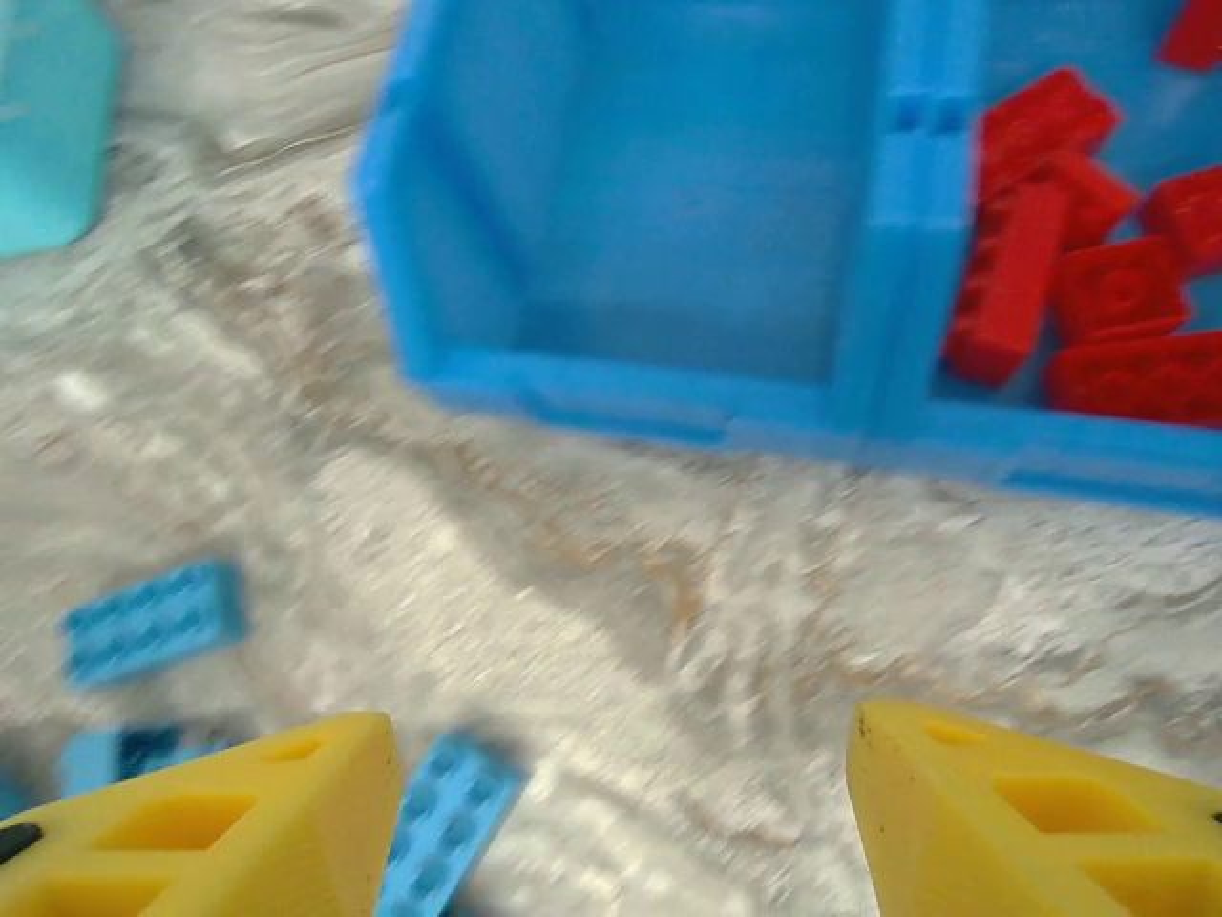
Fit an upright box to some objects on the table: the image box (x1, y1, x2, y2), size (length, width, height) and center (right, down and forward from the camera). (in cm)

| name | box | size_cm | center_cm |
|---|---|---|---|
| blue toy brick | [61, 560, 246, 690] | [6.8, 3.4, 2.2] | [-17.5, 6.6, 28.9] |

